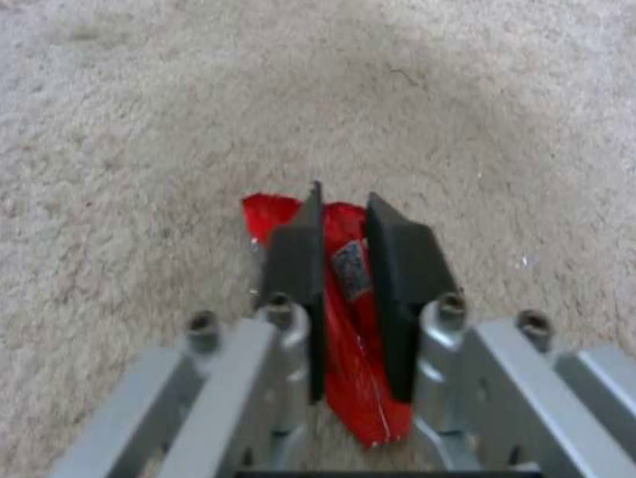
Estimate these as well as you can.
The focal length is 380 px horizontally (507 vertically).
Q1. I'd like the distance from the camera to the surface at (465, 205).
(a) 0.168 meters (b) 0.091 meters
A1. a

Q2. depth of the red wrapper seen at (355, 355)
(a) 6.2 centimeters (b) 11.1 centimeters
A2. b

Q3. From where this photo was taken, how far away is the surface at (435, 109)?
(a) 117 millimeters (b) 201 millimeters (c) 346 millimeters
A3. b

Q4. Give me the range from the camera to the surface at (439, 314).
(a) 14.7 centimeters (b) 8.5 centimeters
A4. b

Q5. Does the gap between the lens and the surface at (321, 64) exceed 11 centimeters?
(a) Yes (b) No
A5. a

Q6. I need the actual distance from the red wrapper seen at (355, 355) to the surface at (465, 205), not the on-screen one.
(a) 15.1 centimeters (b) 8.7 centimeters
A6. b

